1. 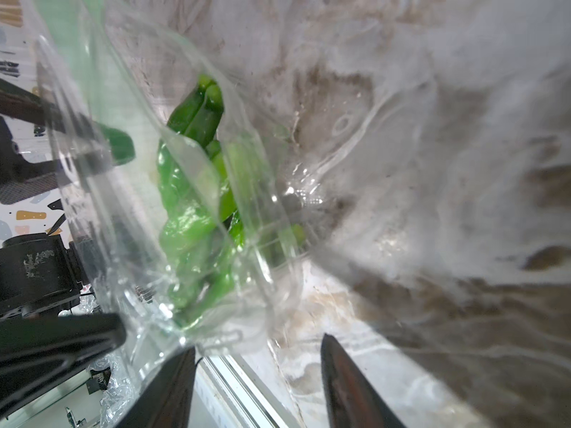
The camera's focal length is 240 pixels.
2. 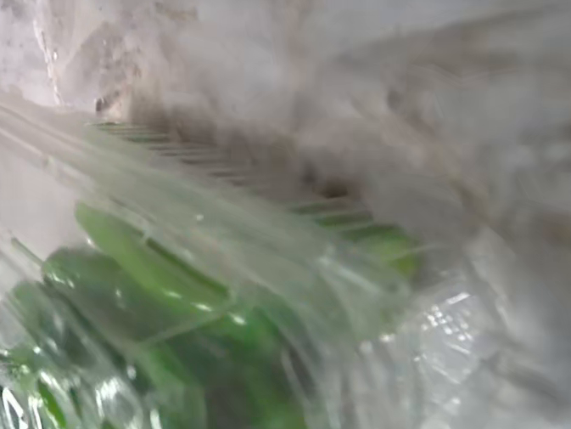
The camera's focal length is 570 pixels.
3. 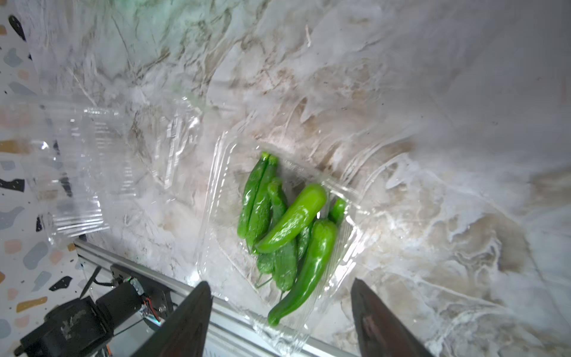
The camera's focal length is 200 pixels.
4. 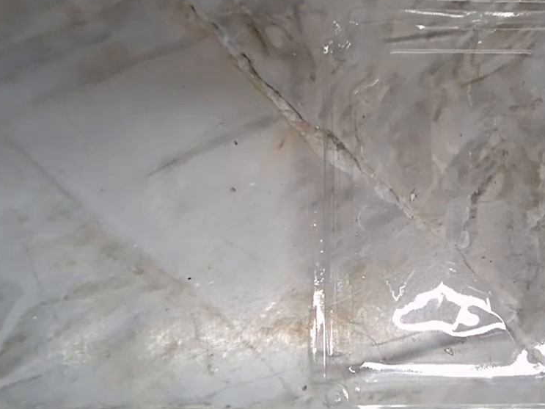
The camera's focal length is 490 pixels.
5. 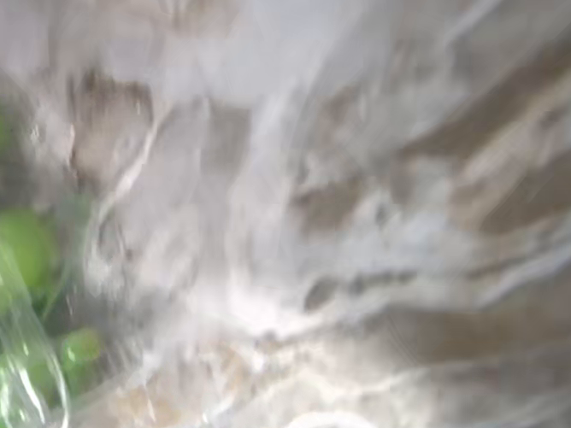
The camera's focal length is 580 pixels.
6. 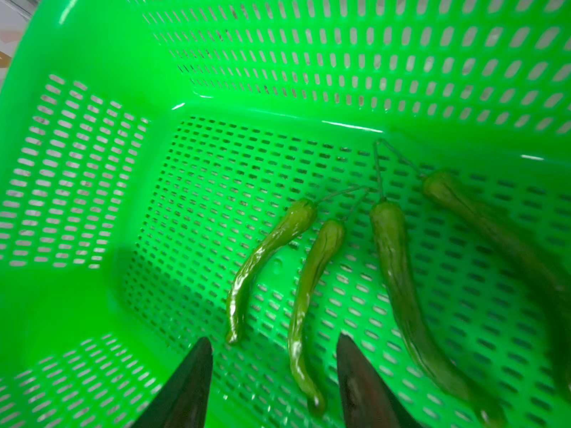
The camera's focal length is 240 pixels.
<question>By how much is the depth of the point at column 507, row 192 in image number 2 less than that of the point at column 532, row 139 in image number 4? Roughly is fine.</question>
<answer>114 millimeters</answer>
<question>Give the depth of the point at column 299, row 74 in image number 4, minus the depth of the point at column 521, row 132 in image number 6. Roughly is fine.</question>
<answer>94 millimeters</answer>
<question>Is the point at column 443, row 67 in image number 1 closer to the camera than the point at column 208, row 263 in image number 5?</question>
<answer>yes</answer>
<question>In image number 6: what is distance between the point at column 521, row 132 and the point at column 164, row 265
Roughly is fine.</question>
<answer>roughly 235 millimeters</answer>
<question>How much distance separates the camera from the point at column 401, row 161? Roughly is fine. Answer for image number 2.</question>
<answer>roughly 126 millimeters</answer>
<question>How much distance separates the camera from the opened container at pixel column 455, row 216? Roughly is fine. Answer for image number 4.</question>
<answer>roughly 231 millimeters</answer>
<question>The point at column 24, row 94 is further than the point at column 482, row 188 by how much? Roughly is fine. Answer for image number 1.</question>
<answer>roughly 24 millimeters</answer>
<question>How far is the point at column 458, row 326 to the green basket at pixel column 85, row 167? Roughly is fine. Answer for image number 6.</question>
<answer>roughly 267 millimeters</answer>
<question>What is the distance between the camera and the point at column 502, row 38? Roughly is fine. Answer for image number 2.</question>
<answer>roughly 112 millimeters</answer>
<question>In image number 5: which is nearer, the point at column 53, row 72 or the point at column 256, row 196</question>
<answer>the point at column 256, row 196</answer>
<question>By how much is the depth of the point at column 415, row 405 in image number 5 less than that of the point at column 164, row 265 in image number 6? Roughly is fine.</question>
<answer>62 millimeters</answer>
